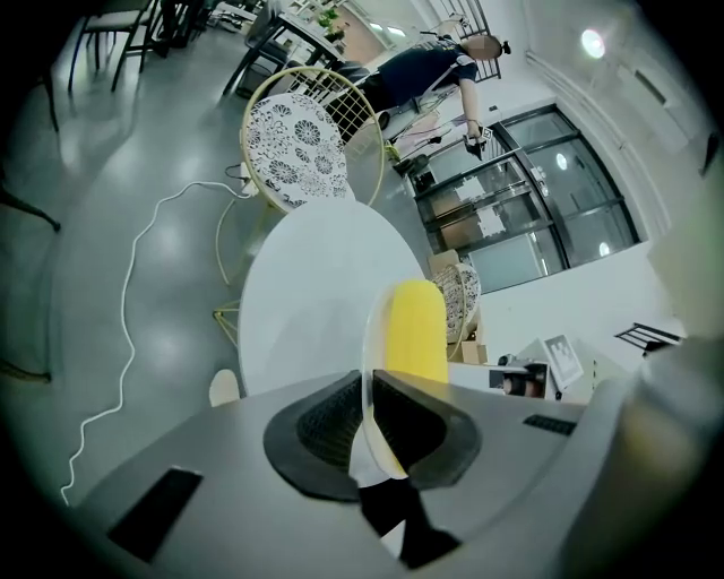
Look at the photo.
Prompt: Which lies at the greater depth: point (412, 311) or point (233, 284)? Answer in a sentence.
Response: The farther one is point (233, 284).

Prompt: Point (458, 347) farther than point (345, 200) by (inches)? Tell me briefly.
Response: Around 65.1 in deeper.

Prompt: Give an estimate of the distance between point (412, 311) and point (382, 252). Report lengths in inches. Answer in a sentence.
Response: They're about 8.8 in apart.

